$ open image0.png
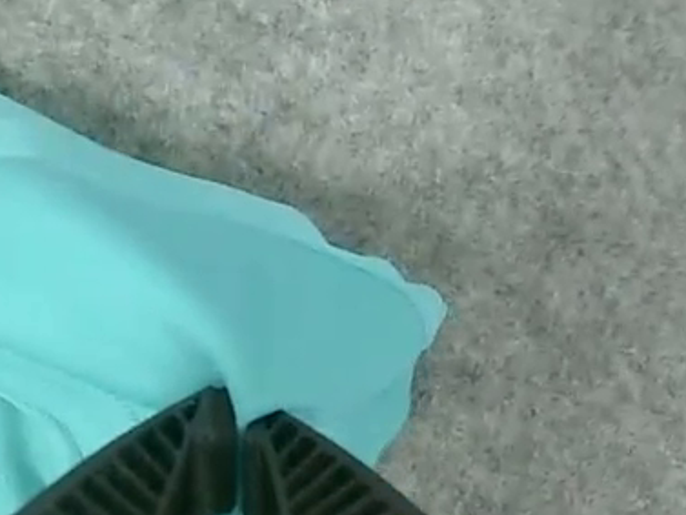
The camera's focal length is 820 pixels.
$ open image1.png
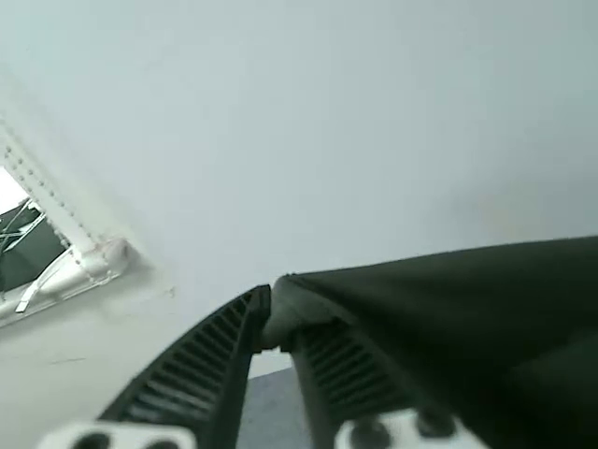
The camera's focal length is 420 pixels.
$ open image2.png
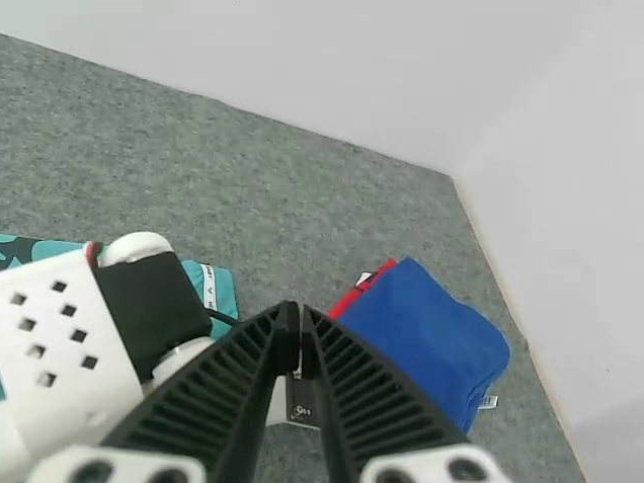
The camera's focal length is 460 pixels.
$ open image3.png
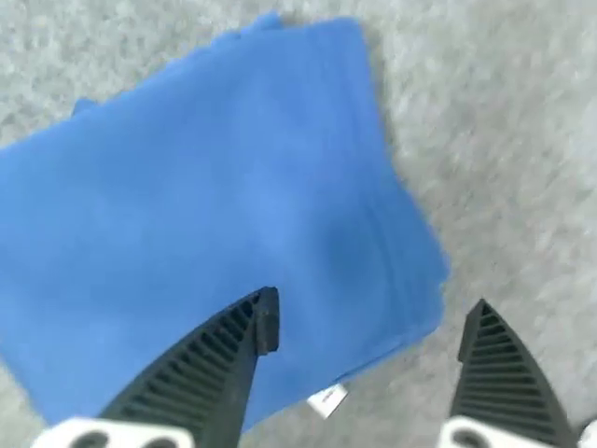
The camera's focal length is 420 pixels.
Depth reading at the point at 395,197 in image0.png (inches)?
Roughly 8.9 inches from the viewpoint.

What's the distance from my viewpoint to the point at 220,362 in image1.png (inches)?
Roughly 3.8 inches from the viewpoint.

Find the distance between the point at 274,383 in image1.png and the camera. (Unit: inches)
23.6 inches from the camera.

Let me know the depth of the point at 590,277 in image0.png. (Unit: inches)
Estimated at 9.6 inches.

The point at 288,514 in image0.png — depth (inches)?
Approximately 4.1 inches.

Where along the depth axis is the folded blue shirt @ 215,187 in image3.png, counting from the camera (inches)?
It's about 6.8 inches away.

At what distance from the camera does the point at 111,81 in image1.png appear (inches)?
Estimated at 19.2 inches.

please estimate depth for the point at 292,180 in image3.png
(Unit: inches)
About 7.1 inches from the camera.

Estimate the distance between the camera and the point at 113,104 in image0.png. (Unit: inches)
8.1 inches, roughly.

